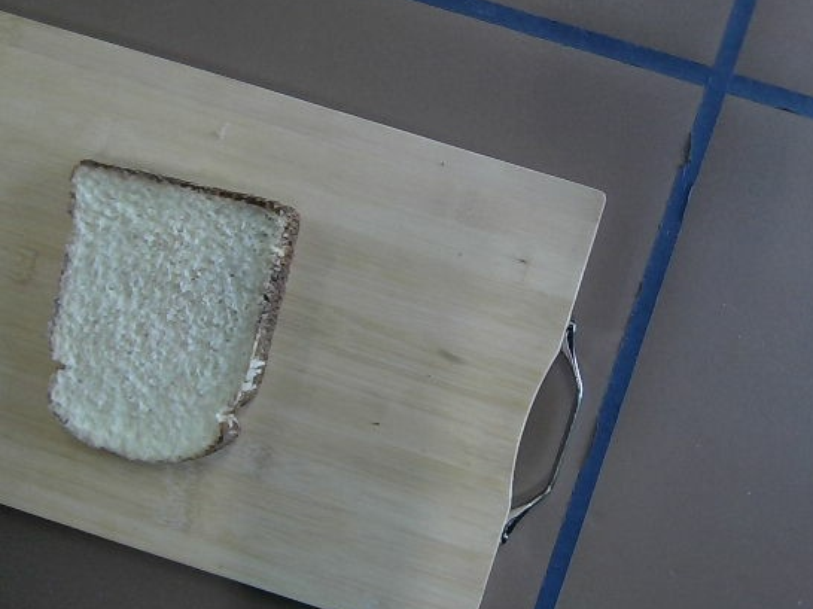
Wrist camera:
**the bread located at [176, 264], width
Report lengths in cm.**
10.1 centimeters

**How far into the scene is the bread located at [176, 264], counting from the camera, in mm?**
325 millimeters

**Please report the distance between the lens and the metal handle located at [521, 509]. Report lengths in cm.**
34.9 centimeters

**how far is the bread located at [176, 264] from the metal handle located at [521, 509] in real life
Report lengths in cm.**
20.7 centimeters

